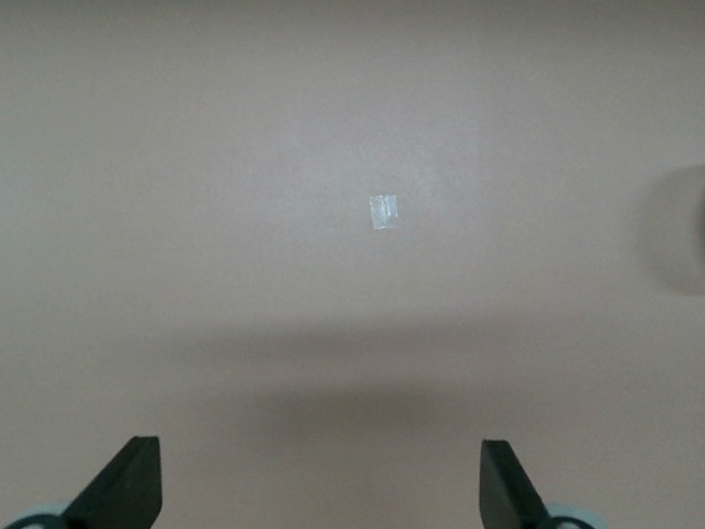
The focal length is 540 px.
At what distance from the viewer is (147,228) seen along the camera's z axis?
508 mm

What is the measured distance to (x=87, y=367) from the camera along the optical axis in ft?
1.694

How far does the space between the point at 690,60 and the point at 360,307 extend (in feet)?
1.257

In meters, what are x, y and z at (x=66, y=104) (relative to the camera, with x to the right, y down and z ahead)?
(-0.268, -0.151, 0.503)

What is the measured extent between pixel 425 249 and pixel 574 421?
214 millimetres

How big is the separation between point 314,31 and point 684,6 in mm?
345

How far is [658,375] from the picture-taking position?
19.96 inches

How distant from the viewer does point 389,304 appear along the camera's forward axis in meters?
0.508

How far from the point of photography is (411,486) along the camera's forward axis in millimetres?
517

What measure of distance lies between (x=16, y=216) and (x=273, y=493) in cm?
35.8

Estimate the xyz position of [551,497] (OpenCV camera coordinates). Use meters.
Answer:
(0.188, 0.219, 0.513)

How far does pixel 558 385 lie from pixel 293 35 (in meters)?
0.410

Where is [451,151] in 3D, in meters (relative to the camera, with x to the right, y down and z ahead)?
(0.091, -0.105, 0.499)

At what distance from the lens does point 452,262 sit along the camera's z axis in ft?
1.655

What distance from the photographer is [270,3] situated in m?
0.494

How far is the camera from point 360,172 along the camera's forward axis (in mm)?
501

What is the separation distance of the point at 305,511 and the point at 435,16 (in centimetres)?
48.1

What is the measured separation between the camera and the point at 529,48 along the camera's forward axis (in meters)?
0.492
